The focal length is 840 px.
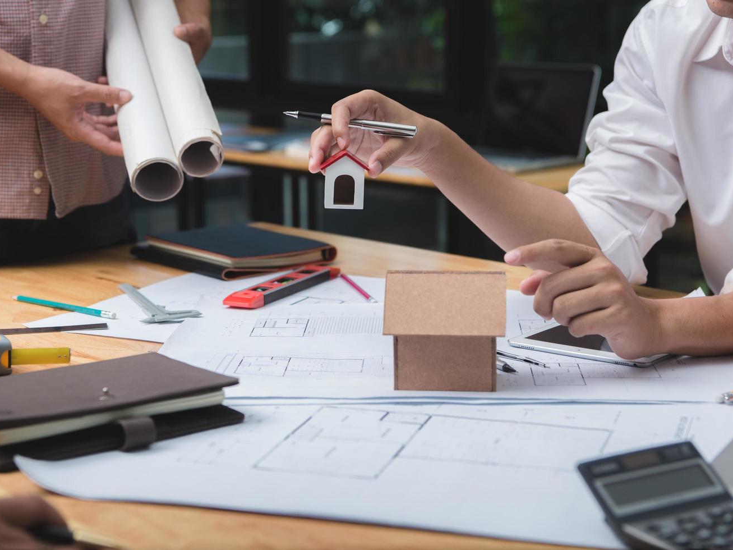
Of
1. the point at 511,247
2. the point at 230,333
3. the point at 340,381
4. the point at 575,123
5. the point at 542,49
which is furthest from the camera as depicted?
the point at 542,49

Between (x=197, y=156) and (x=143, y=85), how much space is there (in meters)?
0.16

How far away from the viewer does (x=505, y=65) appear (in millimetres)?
3003

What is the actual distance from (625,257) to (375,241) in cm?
52

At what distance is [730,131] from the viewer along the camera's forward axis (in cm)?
131

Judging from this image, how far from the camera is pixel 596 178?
4.49 feet

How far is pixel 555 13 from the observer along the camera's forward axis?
3.61 metres

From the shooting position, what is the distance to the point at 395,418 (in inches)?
32.9

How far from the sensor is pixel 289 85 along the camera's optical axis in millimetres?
4483

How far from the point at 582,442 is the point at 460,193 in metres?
0.58

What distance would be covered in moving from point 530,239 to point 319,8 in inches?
132

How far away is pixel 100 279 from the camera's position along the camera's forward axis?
4.57 feet

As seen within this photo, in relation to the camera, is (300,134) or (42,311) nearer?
(42,311)

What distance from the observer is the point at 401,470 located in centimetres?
73

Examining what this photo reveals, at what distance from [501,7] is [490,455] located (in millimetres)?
3281

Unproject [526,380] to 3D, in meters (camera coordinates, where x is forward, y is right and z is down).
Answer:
(0.95, 0.18, 0.12)

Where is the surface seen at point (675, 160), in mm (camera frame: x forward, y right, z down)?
(1372, 508, -187)

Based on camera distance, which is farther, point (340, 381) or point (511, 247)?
point (511, 247)

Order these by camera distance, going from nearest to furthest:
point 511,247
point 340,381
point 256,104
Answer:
1. point 340,381
2. point 511,247
3. point 256,104

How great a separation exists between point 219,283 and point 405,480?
2.39 ft

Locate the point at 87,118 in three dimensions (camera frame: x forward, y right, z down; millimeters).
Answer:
(1336, -445, -250)

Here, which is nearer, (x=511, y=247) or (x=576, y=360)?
(x=576, y=360)

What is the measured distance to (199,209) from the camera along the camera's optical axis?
12.0 ft
